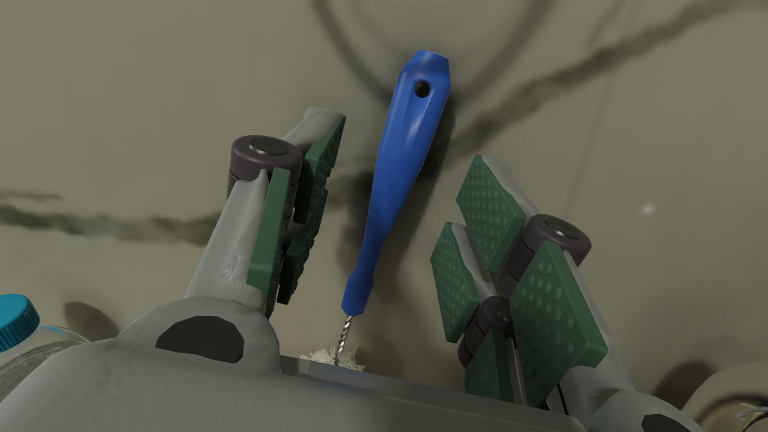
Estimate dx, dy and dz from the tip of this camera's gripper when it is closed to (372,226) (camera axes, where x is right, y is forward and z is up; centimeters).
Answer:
(-0.8, 2.9, -0.5)

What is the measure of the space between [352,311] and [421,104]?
97mm

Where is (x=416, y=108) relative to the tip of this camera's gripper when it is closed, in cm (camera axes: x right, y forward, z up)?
(0.9, 1.0, 4.0)

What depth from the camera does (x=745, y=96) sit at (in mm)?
156

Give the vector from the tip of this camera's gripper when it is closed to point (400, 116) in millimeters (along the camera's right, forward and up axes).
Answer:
(4, 12, 38)

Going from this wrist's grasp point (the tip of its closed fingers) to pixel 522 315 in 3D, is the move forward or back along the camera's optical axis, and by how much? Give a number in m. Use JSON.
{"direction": "back", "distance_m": 0.045}

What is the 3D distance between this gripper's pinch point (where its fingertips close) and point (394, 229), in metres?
0.064

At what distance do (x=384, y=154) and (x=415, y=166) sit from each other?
0.044ft

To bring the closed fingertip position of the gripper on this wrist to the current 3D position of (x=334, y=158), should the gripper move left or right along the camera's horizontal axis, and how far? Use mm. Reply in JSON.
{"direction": "left", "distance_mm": 21}

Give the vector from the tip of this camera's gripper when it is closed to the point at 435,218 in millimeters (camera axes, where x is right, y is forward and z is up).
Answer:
(24, 60, -2)

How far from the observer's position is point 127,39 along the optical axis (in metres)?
0.150

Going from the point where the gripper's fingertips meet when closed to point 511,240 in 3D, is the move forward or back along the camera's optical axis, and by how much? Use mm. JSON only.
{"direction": "back", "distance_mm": 30}

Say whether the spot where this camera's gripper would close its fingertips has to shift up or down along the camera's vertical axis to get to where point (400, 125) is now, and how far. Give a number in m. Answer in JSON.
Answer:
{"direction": "up", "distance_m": 0.035}

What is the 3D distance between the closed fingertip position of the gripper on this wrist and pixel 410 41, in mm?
73

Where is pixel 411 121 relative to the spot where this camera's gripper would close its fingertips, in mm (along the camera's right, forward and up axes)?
(8, 11, 36)

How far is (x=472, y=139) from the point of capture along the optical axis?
16.8 centimetres

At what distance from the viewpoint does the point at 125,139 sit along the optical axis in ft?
0.561

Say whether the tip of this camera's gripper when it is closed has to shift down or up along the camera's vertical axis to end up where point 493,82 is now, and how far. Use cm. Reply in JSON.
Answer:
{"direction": "up", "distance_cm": 5.6}

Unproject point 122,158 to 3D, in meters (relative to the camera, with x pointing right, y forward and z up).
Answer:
(-0.125, 0.176, 0.028)

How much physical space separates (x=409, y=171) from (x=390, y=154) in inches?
0.41
